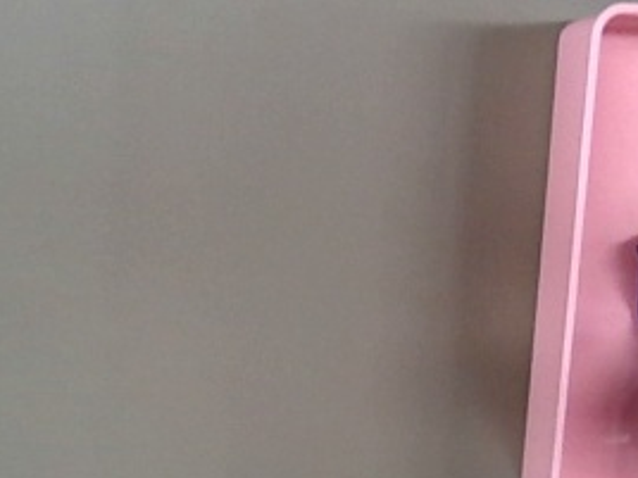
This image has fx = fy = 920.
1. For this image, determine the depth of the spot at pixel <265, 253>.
approx. 560 mm
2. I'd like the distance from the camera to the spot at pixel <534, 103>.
approx. 539 mm
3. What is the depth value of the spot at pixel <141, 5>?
approx. 525 mm
